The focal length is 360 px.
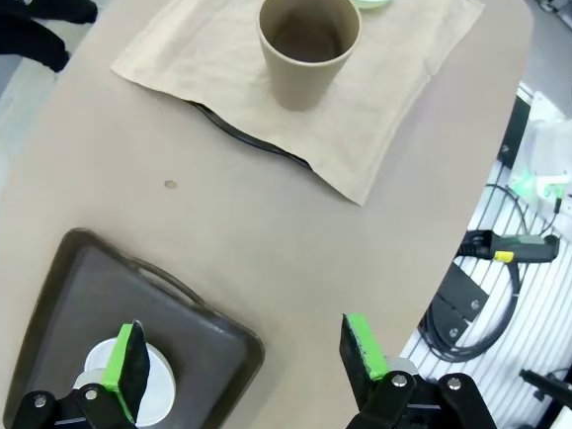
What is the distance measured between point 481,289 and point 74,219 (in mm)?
657

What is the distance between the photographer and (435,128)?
0.437 meters

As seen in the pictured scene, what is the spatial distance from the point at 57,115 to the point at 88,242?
0.188 meters

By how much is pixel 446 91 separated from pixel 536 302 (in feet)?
1.540

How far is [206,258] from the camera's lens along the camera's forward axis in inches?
16.44

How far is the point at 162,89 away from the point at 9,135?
1.324 meters

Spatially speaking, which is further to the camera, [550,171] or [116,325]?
[550,171]

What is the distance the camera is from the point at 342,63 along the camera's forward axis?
0.278 meters

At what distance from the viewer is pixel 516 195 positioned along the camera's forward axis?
0.588 meters

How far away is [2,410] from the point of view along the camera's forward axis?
38.9cm

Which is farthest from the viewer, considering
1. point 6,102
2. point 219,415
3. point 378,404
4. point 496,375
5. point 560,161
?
point 6,102

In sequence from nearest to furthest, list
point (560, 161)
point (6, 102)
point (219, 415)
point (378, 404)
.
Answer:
point (378, 404), point (219, 415), point (560, 161), point (6, 102)

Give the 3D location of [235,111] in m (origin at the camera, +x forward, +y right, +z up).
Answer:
(0.408, -0.059, 0.122)

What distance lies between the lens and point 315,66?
265mm

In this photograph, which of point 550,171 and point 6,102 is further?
point 6,102

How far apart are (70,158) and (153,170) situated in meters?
0.125

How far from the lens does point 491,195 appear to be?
58.9 centimetres

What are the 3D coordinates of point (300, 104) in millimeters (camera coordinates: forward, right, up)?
(396, 18, 126)

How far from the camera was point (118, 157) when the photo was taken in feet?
1.365

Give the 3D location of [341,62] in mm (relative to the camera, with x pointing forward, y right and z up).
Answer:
(273, 46, 124)

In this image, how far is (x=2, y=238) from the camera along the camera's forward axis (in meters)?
0.404

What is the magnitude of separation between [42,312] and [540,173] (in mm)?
849

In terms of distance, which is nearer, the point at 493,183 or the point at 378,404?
the point at 378,404
